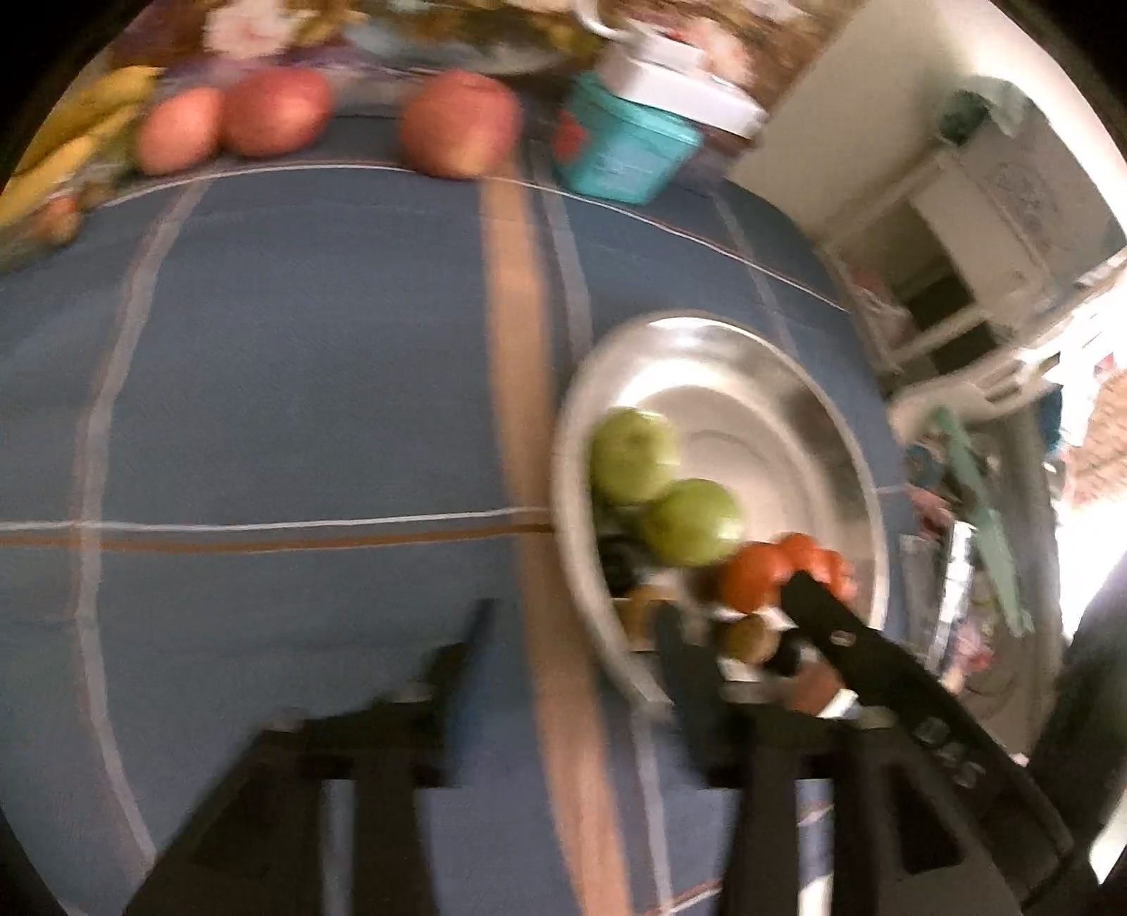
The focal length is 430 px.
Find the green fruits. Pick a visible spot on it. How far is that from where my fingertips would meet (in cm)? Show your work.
Where the fingertips would meet: at (569, 607), depth ≈ 13.1 cm
Green fruits: at (634, 455), depth ≈ 15.3 cm
Forward = object depth - fingertip depth = 15.3 - 13.1 = 2.2 cm
Right of the fingertips ≈ 2.3 cm
Down from the fingertips ≈ -4.9 cm
Straight-line distance = sqrt(forward^2 + right^2 + down^2) = sqrt(2.2^2 + 2.3^2 + (-4.9)^2) = 5.8 cm
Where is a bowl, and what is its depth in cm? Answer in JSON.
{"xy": [705, 339], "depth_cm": 22.2}
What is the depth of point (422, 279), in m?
0.180
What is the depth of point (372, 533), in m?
0.146
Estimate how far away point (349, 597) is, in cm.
13.6
